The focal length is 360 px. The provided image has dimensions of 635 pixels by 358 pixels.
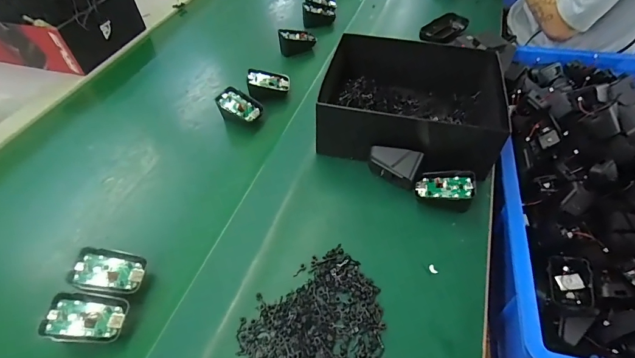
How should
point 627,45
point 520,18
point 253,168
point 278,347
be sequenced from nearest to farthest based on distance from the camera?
point 278,347 → point 253,168 → point 627,45 → point 520,18

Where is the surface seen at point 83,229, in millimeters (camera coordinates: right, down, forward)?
(-277, 59, 431)

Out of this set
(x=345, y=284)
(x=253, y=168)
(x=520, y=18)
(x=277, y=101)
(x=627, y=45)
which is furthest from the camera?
(x=520, y=18)

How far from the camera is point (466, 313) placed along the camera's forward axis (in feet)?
1.209

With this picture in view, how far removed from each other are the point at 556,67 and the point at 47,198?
87.7cm

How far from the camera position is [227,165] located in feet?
1.672

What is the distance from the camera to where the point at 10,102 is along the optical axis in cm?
55.9

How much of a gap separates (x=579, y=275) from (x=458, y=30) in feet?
1.550

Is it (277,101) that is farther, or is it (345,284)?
(277,101)

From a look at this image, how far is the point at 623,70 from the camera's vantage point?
69.1cm

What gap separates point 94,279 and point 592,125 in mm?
652

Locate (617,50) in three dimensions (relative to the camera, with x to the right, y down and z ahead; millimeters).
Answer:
(596, -254, 723)

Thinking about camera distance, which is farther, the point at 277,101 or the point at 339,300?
the point at 277,101

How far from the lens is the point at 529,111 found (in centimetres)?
58.3

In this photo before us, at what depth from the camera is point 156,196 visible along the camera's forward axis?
0.472 metres

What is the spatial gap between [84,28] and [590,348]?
0.875m

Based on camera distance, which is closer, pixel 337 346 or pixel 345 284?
pixel 337 346

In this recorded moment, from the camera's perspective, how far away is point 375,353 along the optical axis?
0.342 m

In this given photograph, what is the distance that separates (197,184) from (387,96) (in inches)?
12.28

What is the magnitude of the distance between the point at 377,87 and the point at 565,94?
31.7cm

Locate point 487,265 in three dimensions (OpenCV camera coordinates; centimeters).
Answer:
(18.9, 9.6, 40.5)

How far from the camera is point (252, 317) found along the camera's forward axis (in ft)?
1.190

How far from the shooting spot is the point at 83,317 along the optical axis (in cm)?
34.6
